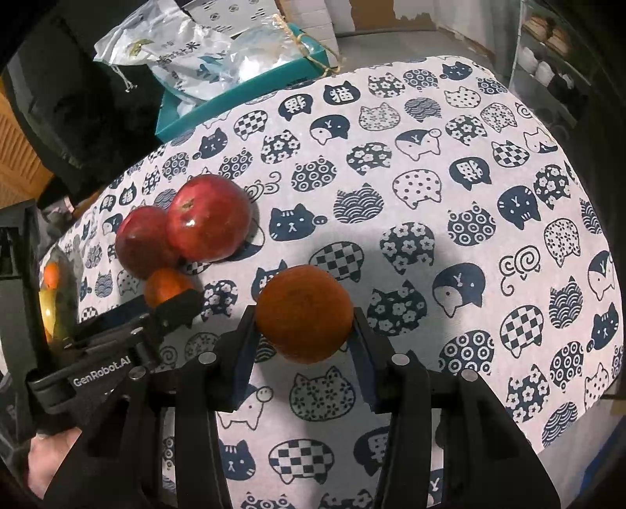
Seen from the camera, point (414, 248) lies at a depth of 0.16 m.
The scene depth at point (184, 170) is 0.25 m.
Point (288, 342) sits 0.09 m from the camera.
The photo places point (231, 382) at a depth of 0.07 m.
The segment joining point (329, 135) and point (414, 248) has a length of 0.13 m.
